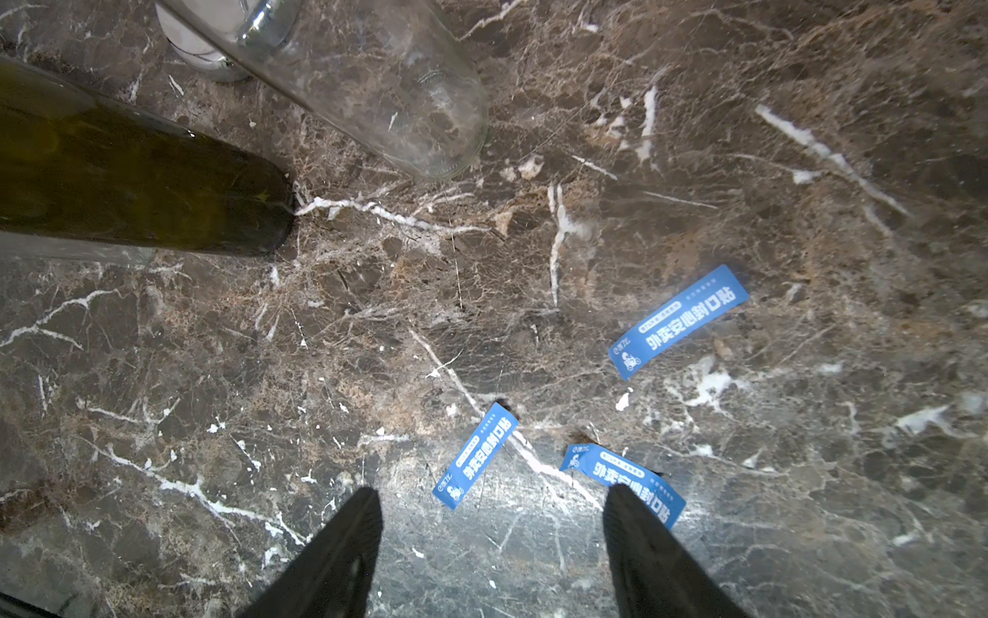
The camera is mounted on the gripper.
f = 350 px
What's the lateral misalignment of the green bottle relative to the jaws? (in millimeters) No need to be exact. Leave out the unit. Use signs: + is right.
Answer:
-195
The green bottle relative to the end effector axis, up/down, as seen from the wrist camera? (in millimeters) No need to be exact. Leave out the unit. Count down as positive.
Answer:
-66
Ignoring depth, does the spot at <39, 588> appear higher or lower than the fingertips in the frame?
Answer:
lower
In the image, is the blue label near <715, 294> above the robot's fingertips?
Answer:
yes
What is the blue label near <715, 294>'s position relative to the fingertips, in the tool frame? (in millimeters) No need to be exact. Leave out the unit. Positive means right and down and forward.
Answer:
(117, -11, 106)
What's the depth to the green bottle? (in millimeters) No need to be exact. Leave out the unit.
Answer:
173
